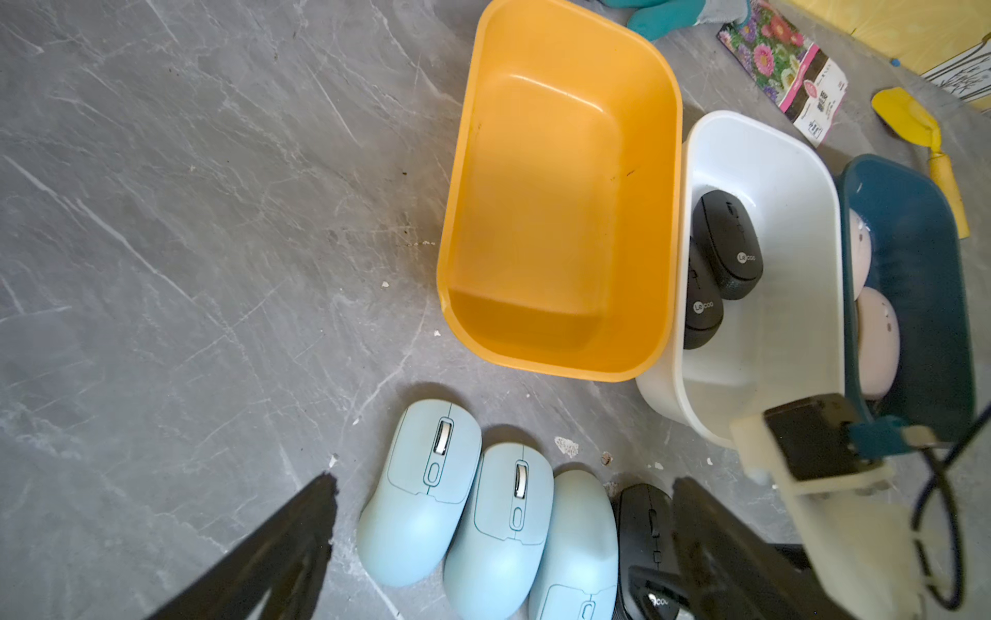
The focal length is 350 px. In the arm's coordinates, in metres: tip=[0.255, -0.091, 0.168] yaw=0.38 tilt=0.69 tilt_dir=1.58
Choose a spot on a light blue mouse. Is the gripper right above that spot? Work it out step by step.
Light blue mouse: at (408, 524)
Spot straight below the gripper: (437, 418)
Offset right in the image ≈ -0.018 m
Offset up in the image ≈ -0.053 m
Image right, in the arm's axes = (cos(yaw), sin(yaw)) = (cos(0.38), sin(0.38)) = (0.929, 0.371)
Image up, in the arm's axes = (-sin(yaw), cos(yaw)) = (-0.371, 0.929)
Move = offset right × image right + offset up × image up = -0.018 × (0.929, 0.371) + (-0.053) × (-0.371, 0.929) = (0.003, -0.056) m
Goal = tip + move = (0.255, -0.091) + (0.003, -0.056) = (0.258, -0.147) m
Distance to move = √(0.003² + (-0.056)²) = 0.056 m
Lined up (within 0.02 m)? 0.056 ≥ 0.02, so no
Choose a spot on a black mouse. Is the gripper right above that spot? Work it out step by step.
Black mouse: at (724, 233)
Spot straight below the gripper: (437, 418)
Offset right in the image ≈ 0.242 m
Offset up in the image ≈ 0.136 m
Image right, in the arm's axes = (cos(yaw), sin(yaw)) = (cos(0.38), sin(0.38)) = (0.929, 0.371)
Image up, in the arm's axes = (-sin(yaw), cos(yaw)) = (-0.371, 0.929)
Move = offset right × image right + offset up × image up = 0.242 × (0.929, 0.371) + 0.136 × (-0.371, 0.929) = (0.174, 0.216) m
Goal = tip + move = (0.255, -0.091) + (0.174, 0.216) = (0.429, 0.125) m
Distance to move = √(0.174² + 0.216²) = 0.277 m
Lined up (within 0.02 m)? 0.277 ≥ 0.02, so no
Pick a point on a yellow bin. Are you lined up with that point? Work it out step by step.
Yellow bin: at (559, 263)
Spot straight below the gripper: (437, 418)
Offset right in the image ≈ 0.099 m
Offset up in the image ≈ 0.109 m
Image right, in the arm's axes = (cos(yaw), sin(yaw)) = (cos(0.38), sin(0.38)) = (0.929, 0.371)
Image up, in the arm's axes = (-sin(yaw), cos(yaw)) = (-0.371, 0.929)
Move = offset right × image right + offset up × image up = 0.099 × (0.929, 0.371) + 0.109 × (-0.371, 0.929) = (0.052, 0.138) m
Goal = tip + move = (0.255, -0.091) + (0.052, 0.138) = (0.307, 0.047) m
Distance to move = √(0.052² + 0.138²) = 0.147 m
Lined up (within 0.02 m)? 0.147 ≥ 0.02, so no
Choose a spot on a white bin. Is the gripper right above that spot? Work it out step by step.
White bin: at (769, 360)
Spot straight below the gripper: (437, 418)
Offset right in the image ≈ 0.308 m
Offset up in the image ≈ 0.034 m
Image right, in the arm's axes = (cos(yaw), sin(yaw)) = (cos(0.38), sin(0.38)) = (0.929, 0.371)
Image up, in the arm's axes = (-sin(yaw), cos(yaw)) = (-0.371, 0.929)
Move = offset right × image right + offset up × image up = 0.308 × (0.929, 0.371) + 0.034 × (-0.371, 0.929) = (0.274, 0.146) m
Goal = tip + move = (0.255, -0.091) + (0.274, 0.146) = (0.529, 0.055) m
Distance to move = √(0.274² + 0.146²) = 0.310 m
Lined up (within 0.02 m)? 0.310 ≥ 0.02, so no
